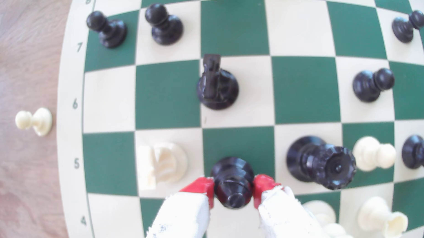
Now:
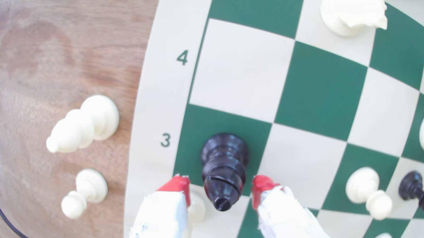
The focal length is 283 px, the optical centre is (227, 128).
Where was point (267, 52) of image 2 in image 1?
[125, 211]
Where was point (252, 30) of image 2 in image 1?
[111, 198]
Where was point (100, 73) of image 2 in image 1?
[50, 231]
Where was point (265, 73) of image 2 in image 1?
[129, 226]
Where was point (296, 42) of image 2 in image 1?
[140, 199]
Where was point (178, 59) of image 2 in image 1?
[82, 223]
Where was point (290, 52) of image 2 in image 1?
[139, 208]
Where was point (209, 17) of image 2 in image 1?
[87, 193]
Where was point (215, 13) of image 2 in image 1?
[89, 190]
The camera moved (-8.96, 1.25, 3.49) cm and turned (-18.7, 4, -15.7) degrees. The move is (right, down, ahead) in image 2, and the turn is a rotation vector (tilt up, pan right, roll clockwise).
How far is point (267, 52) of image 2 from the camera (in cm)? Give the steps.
Match in image 1: (125, 211)
Lens distortion: too large to triangulate
Depth ≈ 11.1 cm
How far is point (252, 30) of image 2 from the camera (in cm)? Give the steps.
Match in image 1: (111, 198)
Lens distortion: too large to triangulate
Depth ≈ 10.9 cm
